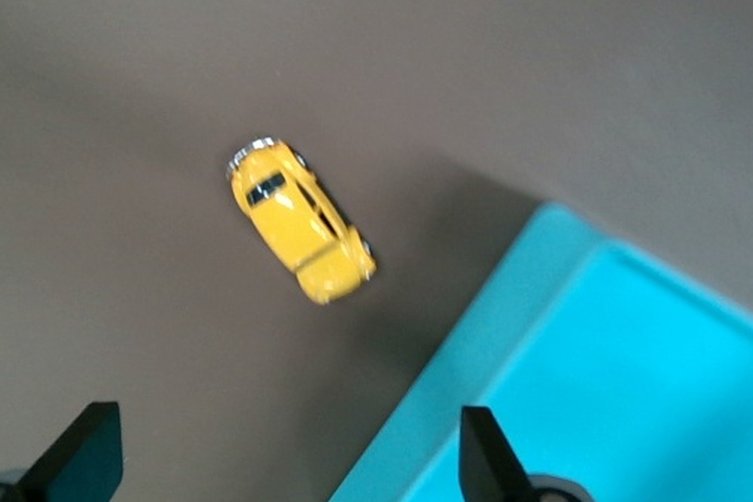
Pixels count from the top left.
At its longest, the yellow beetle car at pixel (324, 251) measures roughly 0.108 metres.
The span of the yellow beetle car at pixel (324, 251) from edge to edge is 0.046 metres.
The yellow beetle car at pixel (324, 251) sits 0.342 metres from the camera.
